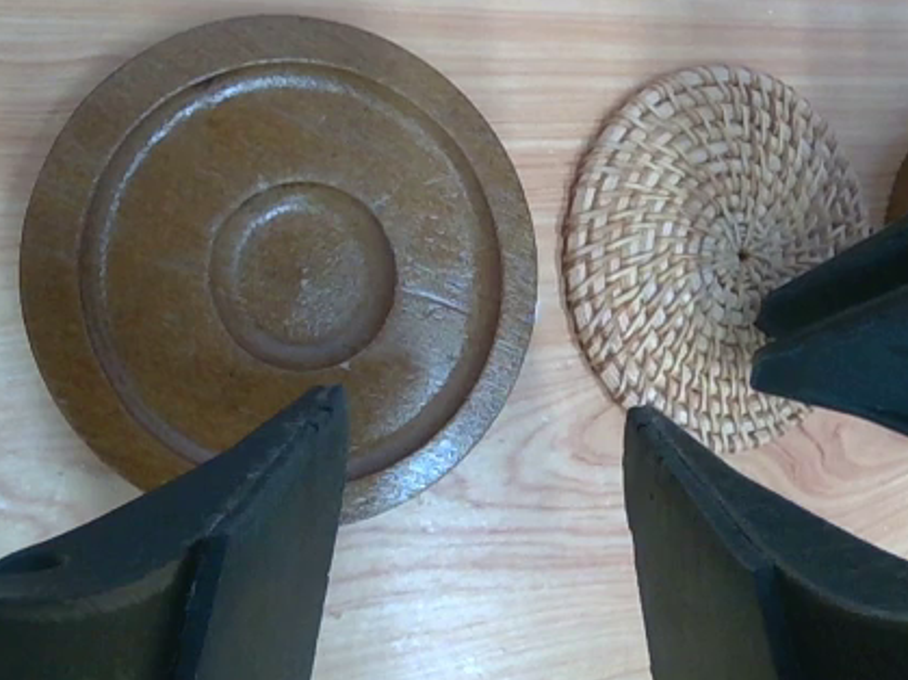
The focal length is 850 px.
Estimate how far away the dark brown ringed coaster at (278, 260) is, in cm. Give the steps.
Actual span: about 10.9 cm
Opposite edges: (27, 221), (534, 301)
Apparent span = sqrt((534 - 27)^2 + (301 - 221)^2) = 513 px
Depth = focal length * actual span / apparent span = 850 * 10.9 / 513 = 18.1 cm
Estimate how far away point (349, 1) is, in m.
0.19
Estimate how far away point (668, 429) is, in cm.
12.2
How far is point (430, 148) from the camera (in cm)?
19.3
